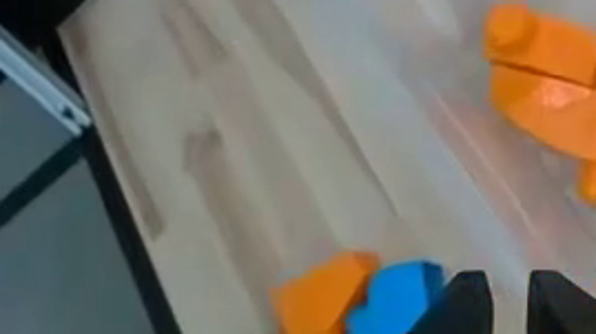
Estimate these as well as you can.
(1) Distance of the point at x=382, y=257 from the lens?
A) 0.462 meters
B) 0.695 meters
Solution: A
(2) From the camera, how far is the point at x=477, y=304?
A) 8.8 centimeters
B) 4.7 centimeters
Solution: A
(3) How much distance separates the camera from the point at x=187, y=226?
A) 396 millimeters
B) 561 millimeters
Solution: B
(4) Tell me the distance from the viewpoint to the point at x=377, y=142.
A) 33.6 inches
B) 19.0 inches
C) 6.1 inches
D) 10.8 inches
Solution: B
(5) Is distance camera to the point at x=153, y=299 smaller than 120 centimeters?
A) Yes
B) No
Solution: A
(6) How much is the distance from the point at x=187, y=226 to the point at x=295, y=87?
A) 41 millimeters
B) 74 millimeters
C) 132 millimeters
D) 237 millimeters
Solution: C
